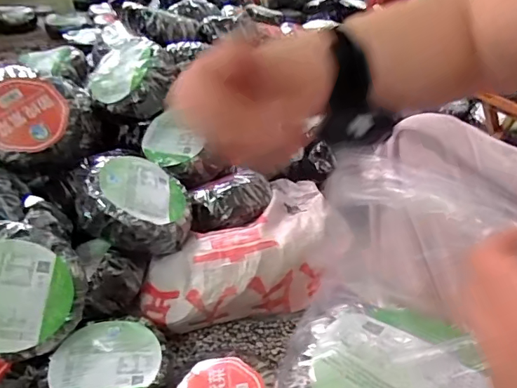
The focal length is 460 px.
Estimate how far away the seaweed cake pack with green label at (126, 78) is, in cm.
100.1
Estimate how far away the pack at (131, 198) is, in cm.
83.2
